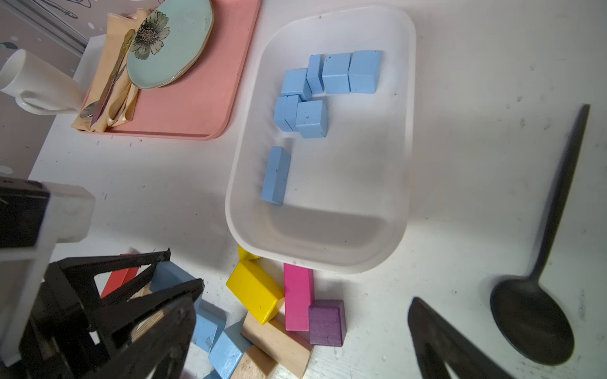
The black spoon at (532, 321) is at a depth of 16 centimetres.
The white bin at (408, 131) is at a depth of 17 centimetres.
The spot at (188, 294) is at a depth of 18 centimetres.
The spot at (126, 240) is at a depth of 33 centimetres.
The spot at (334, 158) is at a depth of 25 centimetres.
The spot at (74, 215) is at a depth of 13 centimetres.
